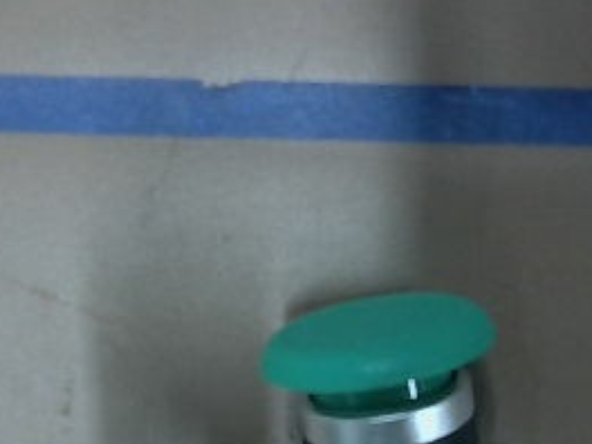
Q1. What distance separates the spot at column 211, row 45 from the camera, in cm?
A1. 18.5 cm.

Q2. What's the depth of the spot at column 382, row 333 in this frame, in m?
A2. 0.167 m.

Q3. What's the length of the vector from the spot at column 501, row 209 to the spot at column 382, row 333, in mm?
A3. 35 mm.

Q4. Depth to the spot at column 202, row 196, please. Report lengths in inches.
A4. 7.4 in.

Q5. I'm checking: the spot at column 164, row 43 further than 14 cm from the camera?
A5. Yes.

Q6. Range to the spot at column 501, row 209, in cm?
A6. 18.4 cm.

